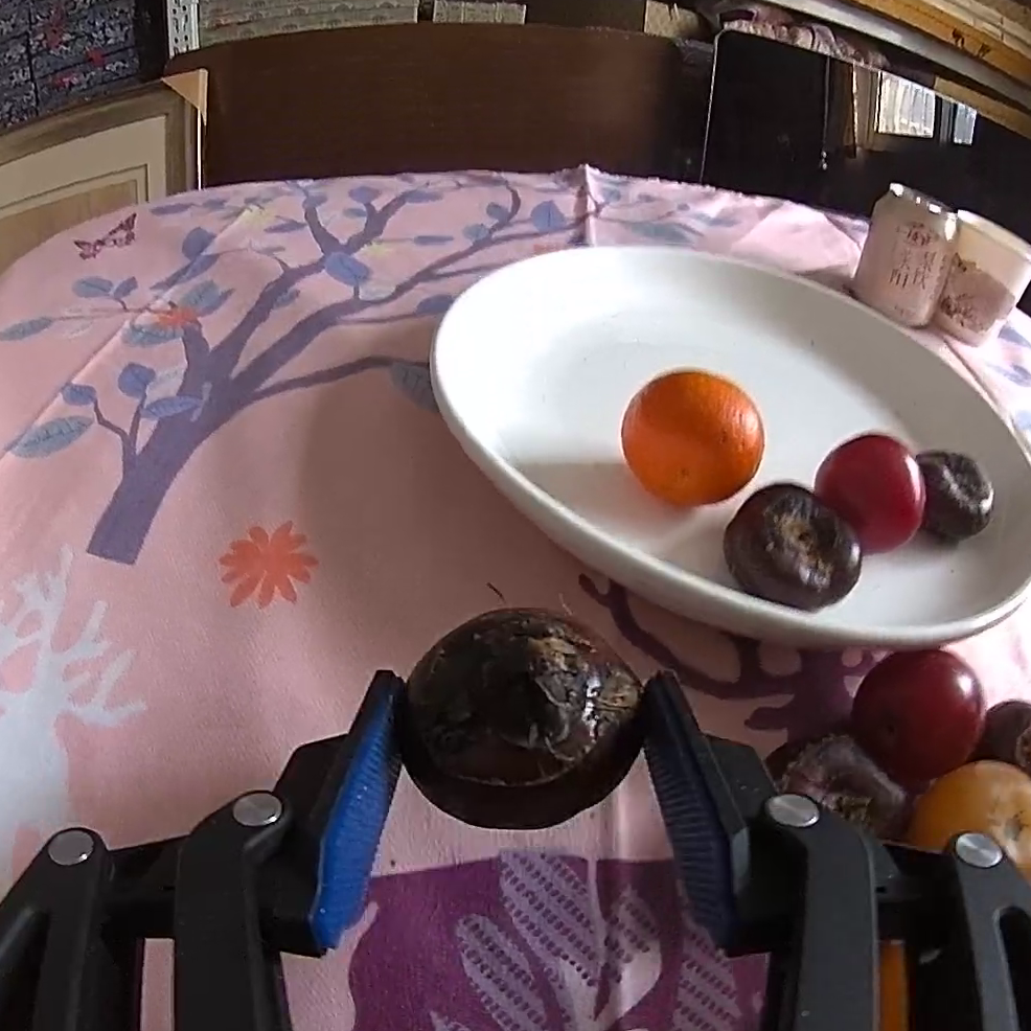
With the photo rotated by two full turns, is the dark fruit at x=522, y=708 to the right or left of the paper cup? left
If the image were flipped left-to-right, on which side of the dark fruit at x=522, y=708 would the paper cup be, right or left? left
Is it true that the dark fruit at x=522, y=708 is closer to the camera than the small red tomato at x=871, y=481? yes
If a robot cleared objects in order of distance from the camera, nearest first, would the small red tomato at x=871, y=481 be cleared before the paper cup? yes
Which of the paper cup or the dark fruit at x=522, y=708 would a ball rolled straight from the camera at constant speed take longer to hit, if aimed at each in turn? the paper cup
